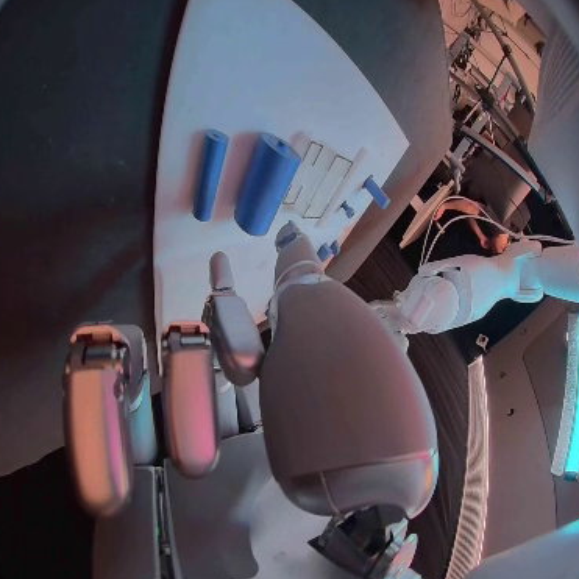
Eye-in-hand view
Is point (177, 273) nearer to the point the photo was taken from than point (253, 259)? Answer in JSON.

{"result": true}

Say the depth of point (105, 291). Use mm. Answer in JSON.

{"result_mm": 127}

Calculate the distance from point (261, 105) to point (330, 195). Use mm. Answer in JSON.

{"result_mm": 128}

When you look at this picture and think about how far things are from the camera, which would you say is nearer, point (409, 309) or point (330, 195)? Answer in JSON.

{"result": "point (330, 195)"}

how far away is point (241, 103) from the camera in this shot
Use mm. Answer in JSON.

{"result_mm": 114}

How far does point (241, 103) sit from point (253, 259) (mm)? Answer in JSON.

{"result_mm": 153}

